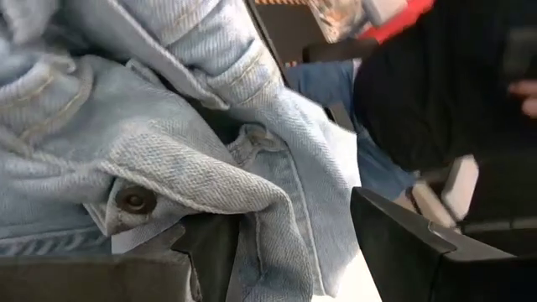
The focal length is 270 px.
(1) Distance and direction, both horizontal and vertical, from the gripper's aim to the denim near (233, 177)? In millimetres, please.
Solution: 21 mm to the left, 22 mm up
